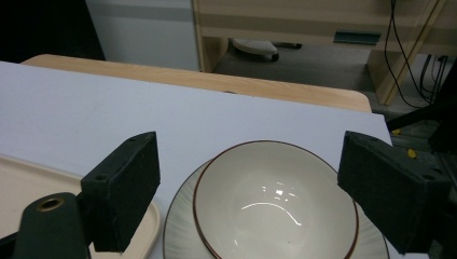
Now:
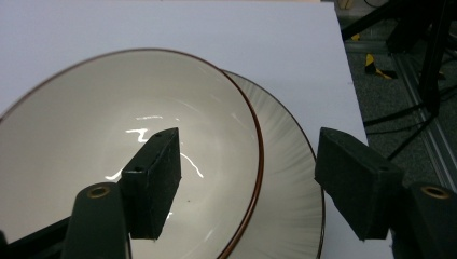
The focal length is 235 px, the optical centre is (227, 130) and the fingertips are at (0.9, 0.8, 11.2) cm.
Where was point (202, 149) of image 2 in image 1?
[297, 203]
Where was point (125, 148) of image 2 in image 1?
[247, 196]
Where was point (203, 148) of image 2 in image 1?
[298, 202]
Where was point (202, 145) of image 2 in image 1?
[297, 201]
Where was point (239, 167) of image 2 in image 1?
[330, 221]
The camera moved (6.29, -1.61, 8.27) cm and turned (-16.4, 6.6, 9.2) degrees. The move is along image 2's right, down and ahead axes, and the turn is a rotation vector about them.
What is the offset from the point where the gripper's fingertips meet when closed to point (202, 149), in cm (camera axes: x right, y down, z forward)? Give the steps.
Match in image 1: (297, 203)
Lens distortion: small
Corrected for the turn = (297, 203) rotated by (16.4, -6.6, -9.2) degrees = (271, 124)
Parallax in x = 271 - 202 = 69 px
Pixels from centre = 271 - 227 = 44 px
Depth = (focal length * move right - pixels from centre * move ahead) / parallax = (235 * 6.29 - 44 * 8.27) / 69 = (1478.15 - 363.88) / 69 = 1114.27 / 69 = 16.1 cm
Right of the camera = (x - centre x) * depth / focal length = (202 - 227) * 16.1 / 235 = -1.7 cm
Down from the camera = (y - centre y) * depth / focal length = (149 - 130) * 16.1 / 235 = 1.3 cm
From the fingertips = (right, down, depth) - fingertips = (-1.7, 1.3, 16.1) - (0.9, 0.8, 11.2) = (-2.6, 0.5, 4.9) cm
Between the fingers? no
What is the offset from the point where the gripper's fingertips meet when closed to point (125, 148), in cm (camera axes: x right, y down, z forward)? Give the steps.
Match in image 1: (247, 196)
Lens distortion: small
Corrected for the turn = (247, 196) rotated by (16.4, -6.6, -9.2) degrees = (224, 125)
Parallax in x = 224 - 125 = 99 px
Pixels from centre = 224 - 227 = -3 px
Depth = (focal length * move right - pixels from centre * move ahead) / parallax = (235 * 6.29 - (-3) * 8.27) / 99 = (1478.15 - (-24.81)) / 99 = 1502.96 / 99 = 15.2 cm
Right of the camera = (x - centre x) * depth / focal length = (125 - 227) * 15.2 / 235 = -6.6 cm
Down from the camera = (y - centre y) * depth / focal length = (148 - 130) * 15.2 / 235 = 1.2 cm
From the fingertips = (right, down, depth) - fingertips = (-6.6, 1.2, 15.2) - (0.9, 0.8, 11.2) = (-7.5, 0.4, 4.0) cm
Between the fingers? no
